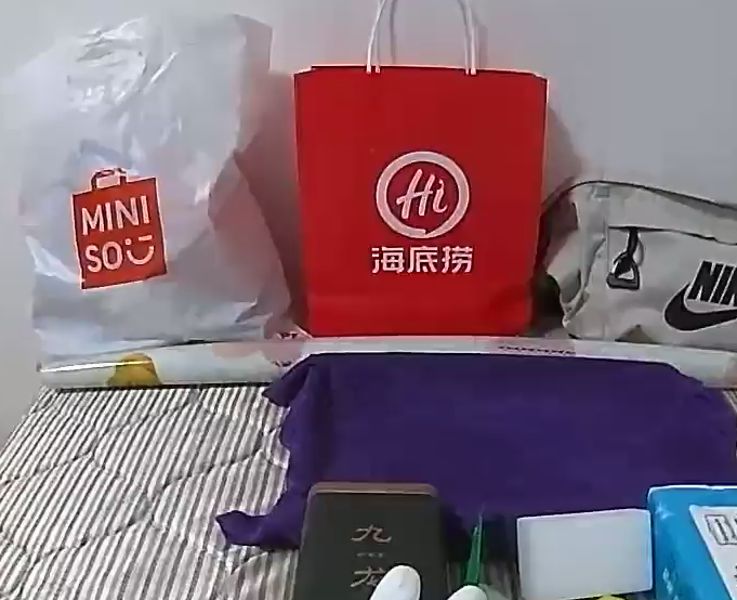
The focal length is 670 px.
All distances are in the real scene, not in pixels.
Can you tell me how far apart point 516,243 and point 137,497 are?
0.412 m

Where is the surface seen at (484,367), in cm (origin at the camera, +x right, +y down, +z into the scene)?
(10.1, 5.8, 57.7)

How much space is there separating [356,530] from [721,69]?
0.672 m

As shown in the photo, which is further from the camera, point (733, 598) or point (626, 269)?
point (626, 269)

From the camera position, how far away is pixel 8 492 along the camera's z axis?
47.2cm

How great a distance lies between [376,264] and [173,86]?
257 mm

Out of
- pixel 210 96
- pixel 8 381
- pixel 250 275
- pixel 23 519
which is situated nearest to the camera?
pixel 23 519

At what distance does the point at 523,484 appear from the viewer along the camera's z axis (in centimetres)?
46.1

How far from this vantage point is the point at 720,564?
1.019 feet

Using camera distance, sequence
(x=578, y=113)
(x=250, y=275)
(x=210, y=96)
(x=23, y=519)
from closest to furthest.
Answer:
(x=23, y=519) < (x=210, y=96) < (x=250, y=275) < (x=578, y=113)

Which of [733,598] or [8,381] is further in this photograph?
[8,381]

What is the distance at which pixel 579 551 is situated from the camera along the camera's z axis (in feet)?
1.165

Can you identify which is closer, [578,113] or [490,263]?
[490,263]

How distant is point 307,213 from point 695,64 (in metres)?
0.473

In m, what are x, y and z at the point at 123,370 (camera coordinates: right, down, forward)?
(-0.227, 0.057, 0.590)

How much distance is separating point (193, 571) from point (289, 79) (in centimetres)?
50.0

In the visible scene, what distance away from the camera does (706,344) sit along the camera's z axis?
612 millimetres

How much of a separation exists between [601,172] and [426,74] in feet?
0.855

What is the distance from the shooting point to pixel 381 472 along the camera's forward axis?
18.69 inches

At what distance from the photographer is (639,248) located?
62.8 centimetres

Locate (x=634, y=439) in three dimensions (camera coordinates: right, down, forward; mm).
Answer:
(222, 108, 514)

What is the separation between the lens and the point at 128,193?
55.6cm

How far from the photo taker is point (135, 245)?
1.854 ft
